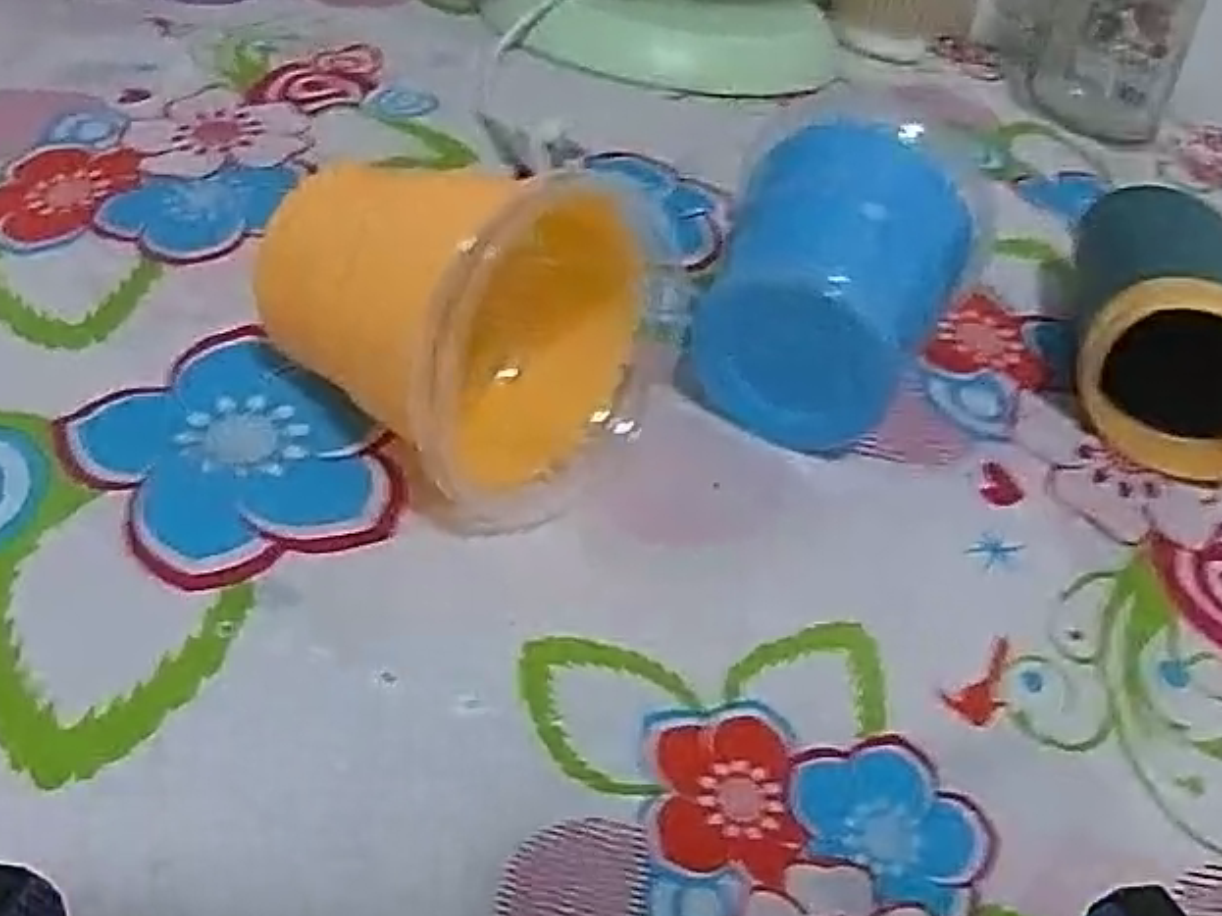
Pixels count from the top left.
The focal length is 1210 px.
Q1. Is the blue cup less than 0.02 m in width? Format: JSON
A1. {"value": false}

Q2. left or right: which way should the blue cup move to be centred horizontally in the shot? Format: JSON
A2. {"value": "left"}

